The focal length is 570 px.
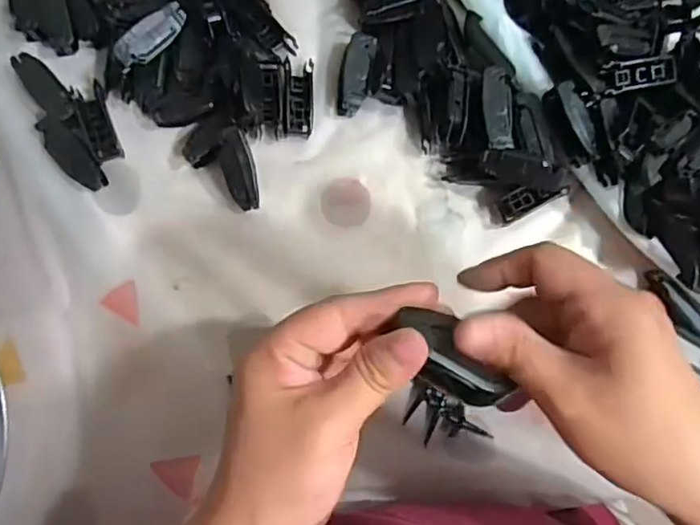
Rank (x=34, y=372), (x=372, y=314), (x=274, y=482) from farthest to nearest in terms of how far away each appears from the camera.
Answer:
1. (x=34, y=372)
2. (x=372, y=314)
3. (x=274, y=482)

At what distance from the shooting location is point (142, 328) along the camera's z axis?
0.33 m

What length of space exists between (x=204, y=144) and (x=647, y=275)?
280mm

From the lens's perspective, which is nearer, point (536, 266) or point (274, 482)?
point (274, 482)

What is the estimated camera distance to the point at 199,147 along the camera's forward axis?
1.102 feet

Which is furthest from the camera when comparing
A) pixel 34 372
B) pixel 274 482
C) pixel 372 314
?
pixel 34 372

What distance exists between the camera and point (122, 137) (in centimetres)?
34.9

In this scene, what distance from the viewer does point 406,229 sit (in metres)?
0.36

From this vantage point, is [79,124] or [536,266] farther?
[79,124]

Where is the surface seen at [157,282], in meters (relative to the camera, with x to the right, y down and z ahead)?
(-0.114, 0.012, 0.341)

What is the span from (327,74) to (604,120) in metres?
0.17

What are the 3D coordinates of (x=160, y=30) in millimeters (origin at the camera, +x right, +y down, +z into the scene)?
(-110, -134, 331)

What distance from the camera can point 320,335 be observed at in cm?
22.7

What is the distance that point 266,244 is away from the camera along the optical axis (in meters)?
0.35

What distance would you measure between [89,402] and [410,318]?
0.685ft

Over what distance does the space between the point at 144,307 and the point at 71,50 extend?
16.3cm

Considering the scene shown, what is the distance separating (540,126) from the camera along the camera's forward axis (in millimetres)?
345

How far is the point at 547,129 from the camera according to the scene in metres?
0.34

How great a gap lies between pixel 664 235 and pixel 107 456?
343 mm

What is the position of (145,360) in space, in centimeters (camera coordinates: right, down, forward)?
(-11.9, 5.7, 33.3)

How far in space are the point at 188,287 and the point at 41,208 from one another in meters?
0.10

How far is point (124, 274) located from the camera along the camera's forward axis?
33.7 cm
